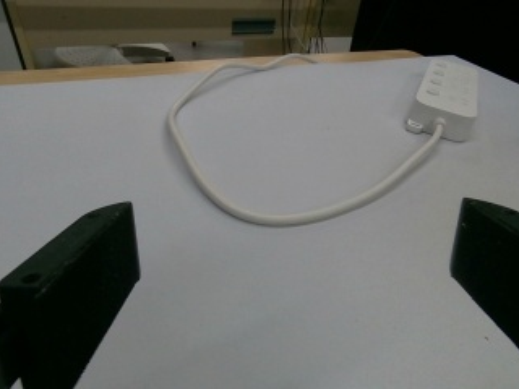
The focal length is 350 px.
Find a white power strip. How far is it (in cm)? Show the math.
Pixel: (446, 98)
Edges: (417, 91), (477, 111)
Size in pixels = sqrt((477 - 417)^2 + (111 - 91)^2) = 63 px
Physical size: about 6.7 cm
Depth = focal length * physical size / size in pixels = 350 * 6.7 / 63 = 37.2 cm
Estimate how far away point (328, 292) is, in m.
0.216
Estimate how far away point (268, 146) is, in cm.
33.9
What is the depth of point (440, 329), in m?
0.204
